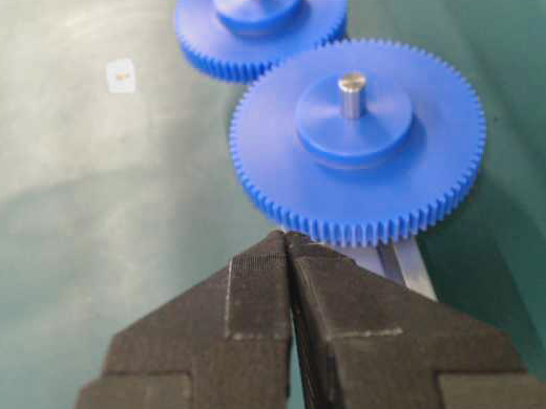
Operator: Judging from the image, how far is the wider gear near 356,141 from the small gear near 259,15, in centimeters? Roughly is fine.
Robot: 11
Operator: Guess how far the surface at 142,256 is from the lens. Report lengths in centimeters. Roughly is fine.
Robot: 37
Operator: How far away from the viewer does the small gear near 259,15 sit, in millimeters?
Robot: 374
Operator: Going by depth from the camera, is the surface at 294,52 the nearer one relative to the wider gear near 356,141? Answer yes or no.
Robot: no
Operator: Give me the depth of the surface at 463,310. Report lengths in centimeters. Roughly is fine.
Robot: 32
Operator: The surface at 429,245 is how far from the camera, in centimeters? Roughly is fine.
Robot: 35
